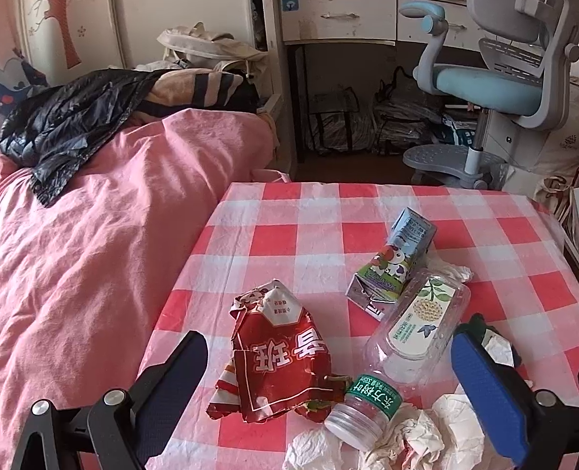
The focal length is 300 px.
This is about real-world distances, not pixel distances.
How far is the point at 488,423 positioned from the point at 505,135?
124.4 cm

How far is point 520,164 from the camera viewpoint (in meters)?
0.834

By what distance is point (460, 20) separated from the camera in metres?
0.776

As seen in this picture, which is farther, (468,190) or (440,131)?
(440,131)

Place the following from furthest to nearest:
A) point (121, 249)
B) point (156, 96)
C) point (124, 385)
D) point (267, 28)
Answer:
point (267, 28)
point (156, 96)
point (121, 249)
point (124, 385)

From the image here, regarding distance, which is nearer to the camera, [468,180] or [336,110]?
[468,180]

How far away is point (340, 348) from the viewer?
26.4 cm

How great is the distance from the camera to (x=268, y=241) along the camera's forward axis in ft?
1.254

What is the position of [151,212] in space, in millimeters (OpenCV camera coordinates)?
(-190, -32, 384)

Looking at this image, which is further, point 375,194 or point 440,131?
point 440,131

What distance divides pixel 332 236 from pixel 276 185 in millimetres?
145

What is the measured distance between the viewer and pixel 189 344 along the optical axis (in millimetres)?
98

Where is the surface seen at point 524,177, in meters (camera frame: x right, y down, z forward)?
(0.762, -0.204, 0.764)

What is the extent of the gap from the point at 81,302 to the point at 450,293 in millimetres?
376

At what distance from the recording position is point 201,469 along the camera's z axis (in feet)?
0.606

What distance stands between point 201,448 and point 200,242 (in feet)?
0.837

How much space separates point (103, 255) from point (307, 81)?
1.521m

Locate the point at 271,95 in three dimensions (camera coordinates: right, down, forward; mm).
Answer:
(-73, -501, 1011)

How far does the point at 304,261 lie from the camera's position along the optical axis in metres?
0.350

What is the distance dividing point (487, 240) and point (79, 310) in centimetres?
50.4

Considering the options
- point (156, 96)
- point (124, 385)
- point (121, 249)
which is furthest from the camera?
point (156, 96)

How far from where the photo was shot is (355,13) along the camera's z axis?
33.35 inches

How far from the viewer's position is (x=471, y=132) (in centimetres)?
120.5
